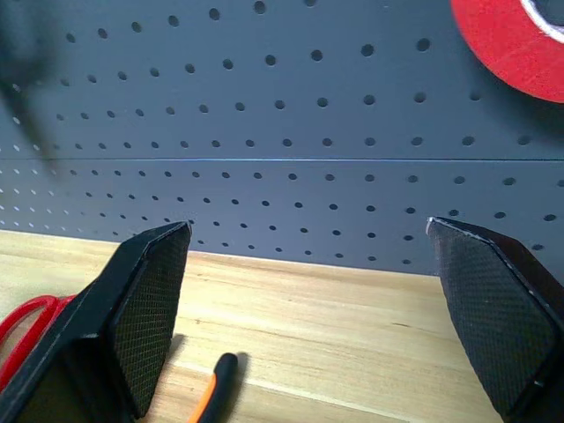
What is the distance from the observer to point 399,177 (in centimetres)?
20.2

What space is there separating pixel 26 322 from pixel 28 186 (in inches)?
4.87

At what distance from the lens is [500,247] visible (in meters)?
0.07

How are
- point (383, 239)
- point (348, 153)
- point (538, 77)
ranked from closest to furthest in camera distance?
1. point (538, 77)
2. point (348, 153)
3. point (383, 239)

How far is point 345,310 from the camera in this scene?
234mm

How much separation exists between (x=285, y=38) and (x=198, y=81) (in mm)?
58

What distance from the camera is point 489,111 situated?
16.3cm

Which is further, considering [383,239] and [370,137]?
[383,239]

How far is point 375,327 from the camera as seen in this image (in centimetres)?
22.1

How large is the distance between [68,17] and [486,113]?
22.9 cm

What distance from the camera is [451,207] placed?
0.20 meters

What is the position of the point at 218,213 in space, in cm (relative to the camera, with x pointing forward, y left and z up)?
(27.0, 4.6, -0.2)

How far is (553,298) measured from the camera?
0.06m

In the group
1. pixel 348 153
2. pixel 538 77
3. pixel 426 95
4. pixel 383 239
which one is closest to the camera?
pixel 538 77

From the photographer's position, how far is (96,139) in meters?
0.25

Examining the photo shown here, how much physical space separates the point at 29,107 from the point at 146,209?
110mm

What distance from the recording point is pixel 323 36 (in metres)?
0.16

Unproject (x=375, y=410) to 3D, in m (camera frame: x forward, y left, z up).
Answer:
(0.185, -0.053, -0.108)

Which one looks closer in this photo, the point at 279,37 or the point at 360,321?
the point at 279,37

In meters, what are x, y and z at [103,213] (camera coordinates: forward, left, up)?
(0.315, 0.159, -0.003)

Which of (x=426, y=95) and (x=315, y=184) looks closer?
(x=426, y=95)

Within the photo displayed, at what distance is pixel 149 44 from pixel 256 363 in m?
0.20

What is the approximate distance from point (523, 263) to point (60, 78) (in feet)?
0.87
